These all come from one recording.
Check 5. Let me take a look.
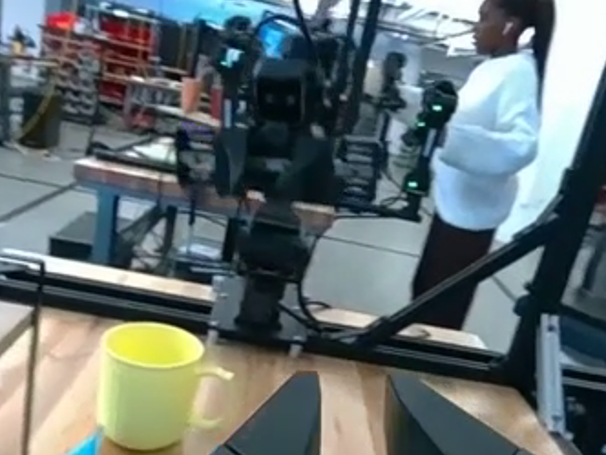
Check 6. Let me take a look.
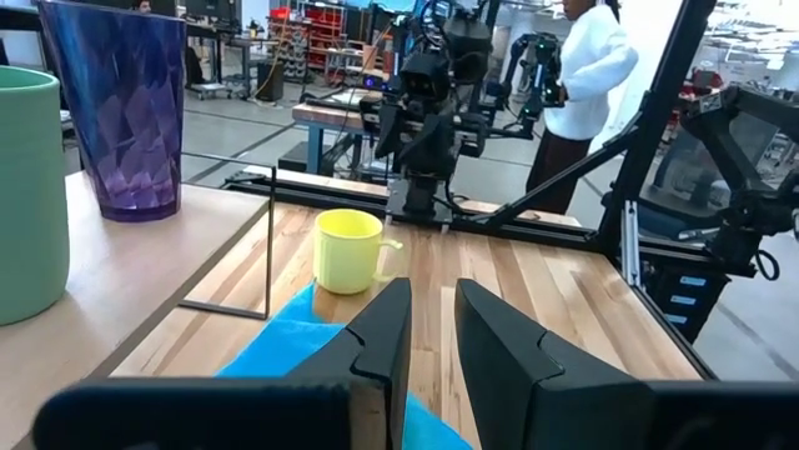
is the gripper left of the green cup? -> No.
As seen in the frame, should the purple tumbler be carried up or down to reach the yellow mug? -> Down.
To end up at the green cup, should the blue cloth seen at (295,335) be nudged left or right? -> Left.
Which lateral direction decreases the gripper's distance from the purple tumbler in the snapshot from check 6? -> Left.
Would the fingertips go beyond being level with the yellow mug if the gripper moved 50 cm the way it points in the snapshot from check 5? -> Yes.
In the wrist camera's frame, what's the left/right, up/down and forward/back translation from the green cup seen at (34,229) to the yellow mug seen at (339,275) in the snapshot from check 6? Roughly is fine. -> 11 cm right, 6 cm down and 31 cm forward.
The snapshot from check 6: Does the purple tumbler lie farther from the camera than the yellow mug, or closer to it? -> Closer.
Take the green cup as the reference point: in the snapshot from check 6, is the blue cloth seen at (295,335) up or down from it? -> Down.
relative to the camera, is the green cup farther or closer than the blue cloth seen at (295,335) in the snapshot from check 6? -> Closer.
